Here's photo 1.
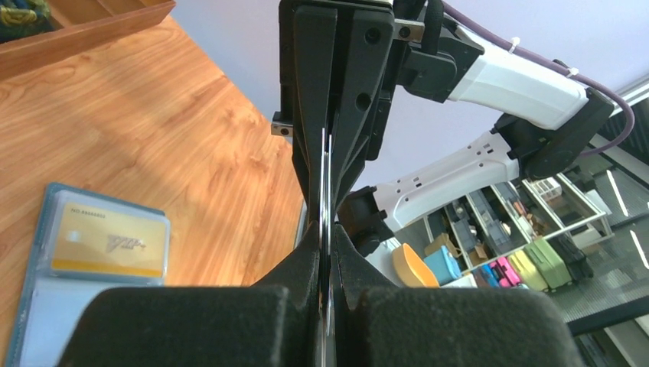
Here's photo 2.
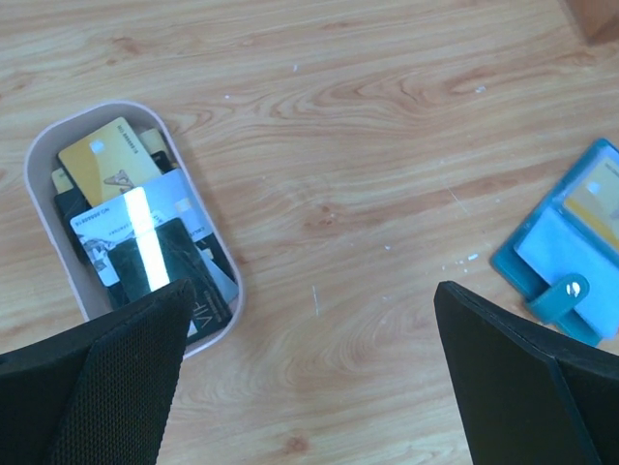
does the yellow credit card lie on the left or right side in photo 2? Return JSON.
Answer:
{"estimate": "left"}
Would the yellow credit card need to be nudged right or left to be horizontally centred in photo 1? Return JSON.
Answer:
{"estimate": "right"}
